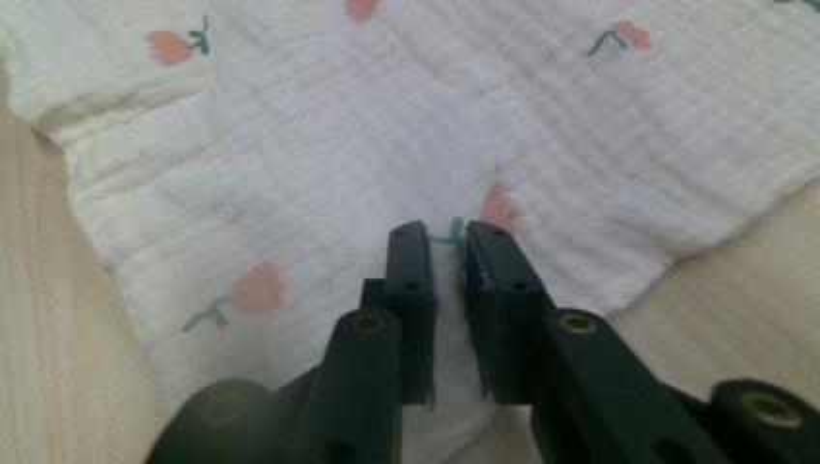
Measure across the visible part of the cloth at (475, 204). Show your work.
Actual span ≈ 18.7 cm
Opposite edges: (70, 204), (772, 204)
Span in pixels = 772 - 70 = 702 px
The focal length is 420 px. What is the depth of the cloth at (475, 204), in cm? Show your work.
Distance from the camera = focal length * actual span / span in pixels = 420 * 18.7 / 702 = 11.2 cm
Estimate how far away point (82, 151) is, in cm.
11.4
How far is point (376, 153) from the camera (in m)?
0.114
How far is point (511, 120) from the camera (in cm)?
11.5
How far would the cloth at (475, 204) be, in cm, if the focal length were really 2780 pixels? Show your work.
Distance from the camera = focal length * actual span / span in pixels = 2780 * 18.7 / 702 = 74.1 cm
